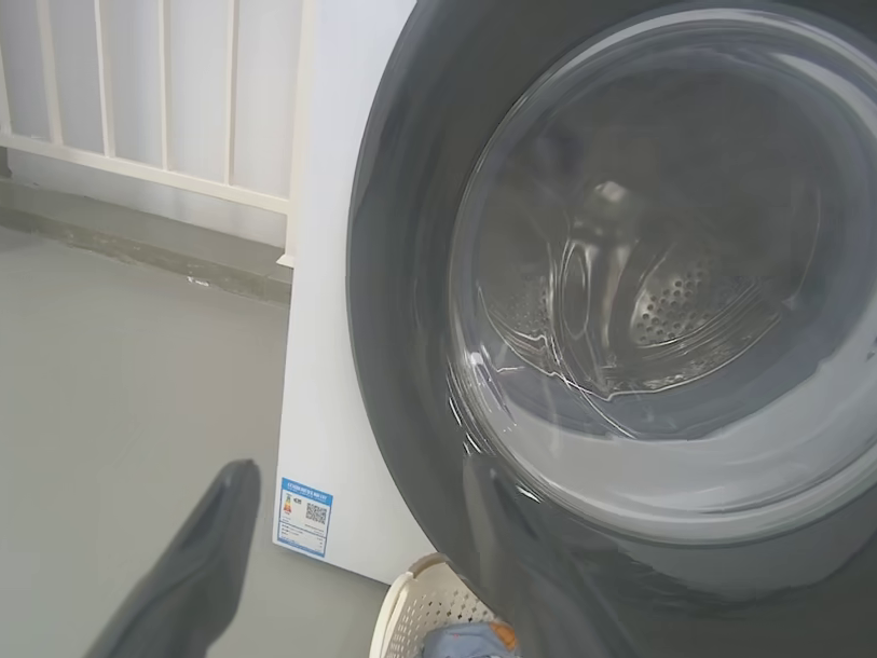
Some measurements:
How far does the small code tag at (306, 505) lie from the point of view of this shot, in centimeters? 62.7 cm
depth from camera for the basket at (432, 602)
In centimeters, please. 56.6 cm
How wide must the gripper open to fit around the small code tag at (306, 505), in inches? 2.5 in
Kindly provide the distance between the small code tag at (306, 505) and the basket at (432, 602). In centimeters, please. 17.6 cm
